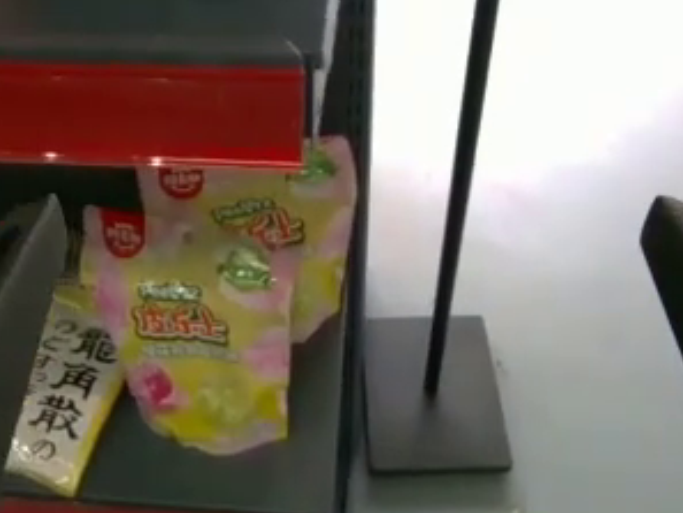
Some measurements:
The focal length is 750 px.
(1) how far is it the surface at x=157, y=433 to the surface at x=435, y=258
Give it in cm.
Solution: I get 90.5 centimetres.
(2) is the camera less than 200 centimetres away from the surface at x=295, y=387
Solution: Yes.
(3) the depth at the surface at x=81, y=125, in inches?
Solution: About 11.6 inches.
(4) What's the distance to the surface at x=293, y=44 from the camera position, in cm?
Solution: Estimated at 29.1 centimetres.
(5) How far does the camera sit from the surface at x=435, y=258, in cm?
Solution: About 147.0 centimetres.
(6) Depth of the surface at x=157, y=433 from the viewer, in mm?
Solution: The surface at x=157, y=433 sits about 642 millimetres away.
